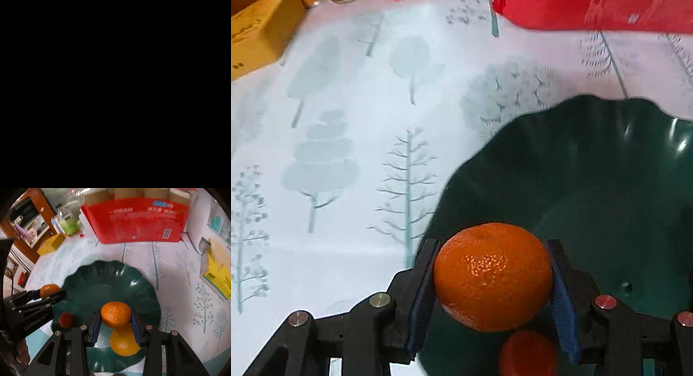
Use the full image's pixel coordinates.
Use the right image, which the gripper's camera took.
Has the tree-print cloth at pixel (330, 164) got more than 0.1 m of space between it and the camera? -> Yes.
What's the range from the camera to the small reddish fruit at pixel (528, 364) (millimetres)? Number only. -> 113
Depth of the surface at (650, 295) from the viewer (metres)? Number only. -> 0.135
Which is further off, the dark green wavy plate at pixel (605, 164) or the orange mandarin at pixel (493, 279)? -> dark green wavy plate
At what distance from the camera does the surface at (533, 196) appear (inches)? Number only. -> 6.4
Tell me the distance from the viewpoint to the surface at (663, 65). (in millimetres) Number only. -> 192
